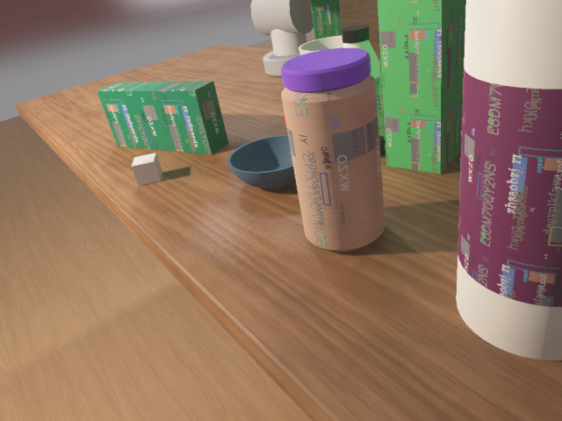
1. Please report the distance between the lens and point (128, 81).
A) 2.22 m B) 1.12 m C) 4.40 m
B)
2. What's the distance between the cube at pixel (147, 169) and the jar at pixel (335, 146)?
A) 0.30 m B) 0.58 m
A)
3. I'd like the distance from the camera to the cube at pixel (147, 169).
A) 0.77 m B) 0.55 m C) 0.39 m
B)
4. The jar at pixel (335, 146) or the bowl at pixel (262, 160): which one is farther away from the camera?
A) the jar B) the bowl
B)
5. distance camera the box at pixel (165, 116)
A) 0.61 m B) 1.21 m C) 2.41 m
A)
6. Compute the depth of point (406, 297) in camera coordinates.
A) 0.68 m B) 0.46 m C) 0.32 m
C)
